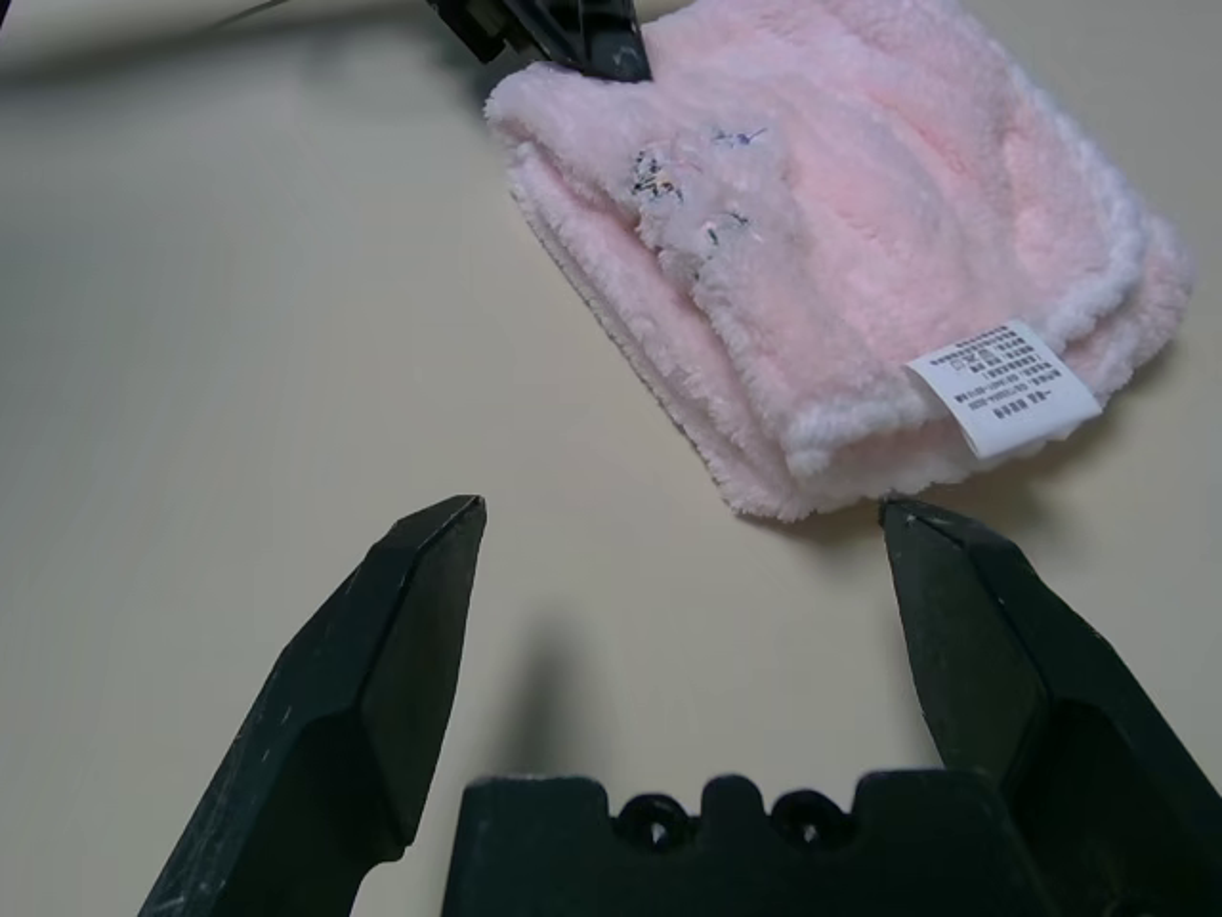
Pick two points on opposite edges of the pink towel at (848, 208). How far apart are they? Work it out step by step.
Physical size ≈ 13.2 cm
Endpoints: (633, 362), (1029, 80)
Size in pixels = √((1029 − 633)² + (362 − 80)²) = 486 px
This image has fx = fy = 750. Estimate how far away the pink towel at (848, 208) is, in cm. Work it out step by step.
Depth = focal length × physical size / size in pixels = 750 × 13.2 / 486 = 20.4 cm
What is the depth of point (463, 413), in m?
0.19
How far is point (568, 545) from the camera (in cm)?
16.5
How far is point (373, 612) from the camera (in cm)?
8.9
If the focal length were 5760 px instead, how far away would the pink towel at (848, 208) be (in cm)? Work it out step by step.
Depth = focal length × physical size / size in pixels = 5760 × 13.2 / 486 = 156.4 cm
